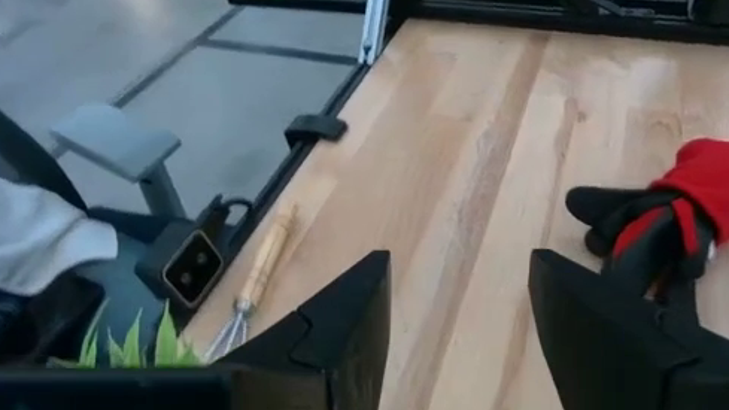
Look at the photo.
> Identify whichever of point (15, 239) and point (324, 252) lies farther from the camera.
point (15, 239)
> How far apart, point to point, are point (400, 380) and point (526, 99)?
30.3 centimetres
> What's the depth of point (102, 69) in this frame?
247.1 centimetres
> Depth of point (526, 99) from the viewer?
46.7 centimetres
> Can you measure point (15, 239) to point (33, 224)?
1.9 centimetres
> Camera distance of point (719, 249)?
32.2 centimetres
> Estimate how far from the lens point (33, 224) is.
50.1 centimetres
